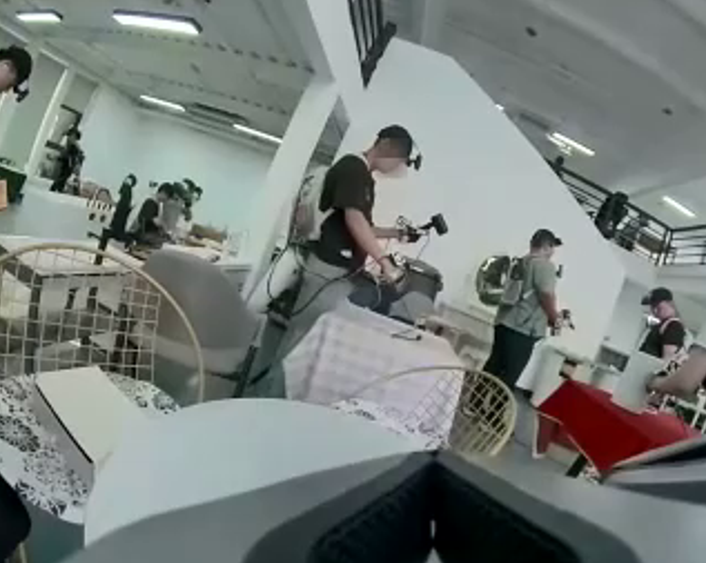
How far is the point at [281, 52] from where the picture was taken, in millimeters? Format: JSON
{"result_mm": 3257}
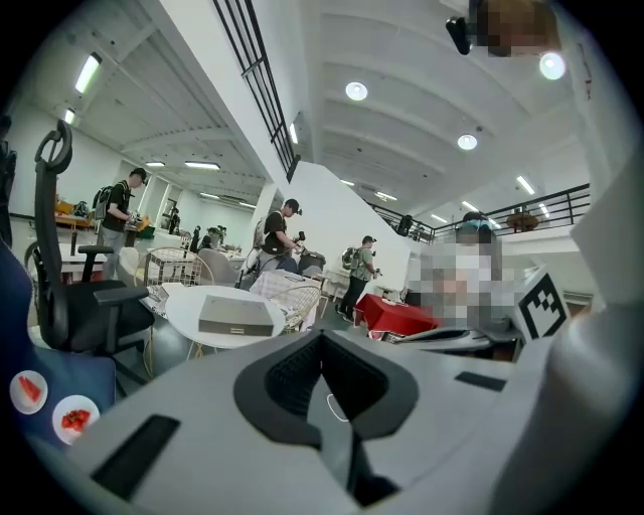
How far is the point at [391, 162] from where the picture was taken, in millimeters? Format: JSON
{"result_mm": 5569}
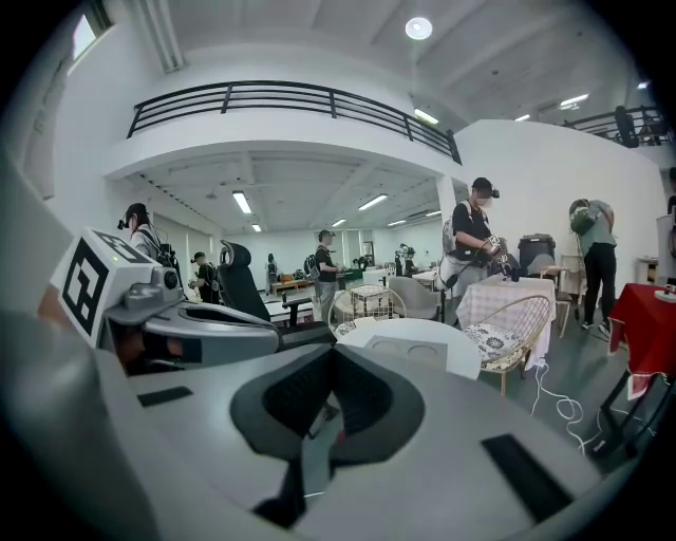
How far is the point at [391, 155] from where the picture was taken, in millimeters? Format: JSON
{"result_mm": 1987}
